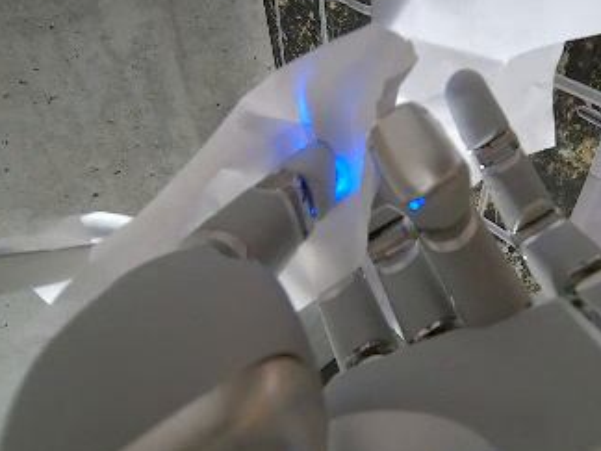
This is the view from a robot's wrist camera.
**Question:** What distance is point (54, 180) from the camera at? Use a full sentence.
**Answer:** Measured from the camera, point (54, 180) is 85.6 cm away.

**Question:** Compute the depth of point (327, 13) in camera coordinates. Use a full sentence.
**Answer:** Point (327, 13) sits 70.6 cm from the camera.

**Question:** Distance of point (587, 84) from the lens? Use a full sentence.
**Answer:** Judging by eye, point (587, 84) is 37.2 cm from the camera.

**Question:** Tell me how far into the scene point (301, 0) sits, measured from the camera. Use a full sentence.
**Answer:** The estimated depth of point (301, 0) from the camera is 75.1 cm.

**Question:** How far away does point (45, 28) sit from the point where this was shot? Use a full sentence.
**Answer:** Relative to the camera, point (45, 28) sits at a depth of 75.2 cm.

